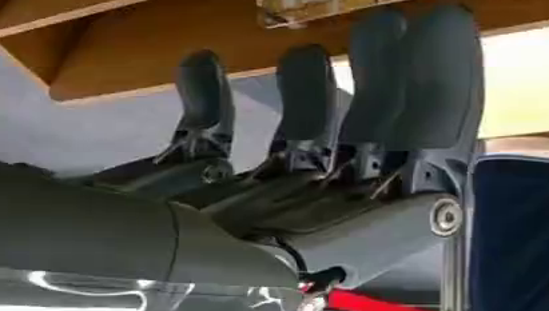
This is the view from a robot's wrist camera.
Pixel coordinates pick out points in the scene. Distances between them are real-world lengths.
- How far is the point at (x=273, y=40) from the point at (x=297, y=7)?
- Around 4.1 centimetres, point to point.
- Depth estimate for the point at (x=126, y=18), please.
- It's about 21.9 centimetres away.
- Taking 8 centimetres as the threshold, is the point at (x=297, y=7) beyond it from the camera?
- yes
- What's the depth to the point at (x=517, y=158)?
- I'd say 68.7 centimetres.
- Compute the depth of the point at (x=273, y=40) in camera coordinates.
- Estimated at 18.0 centimetres.
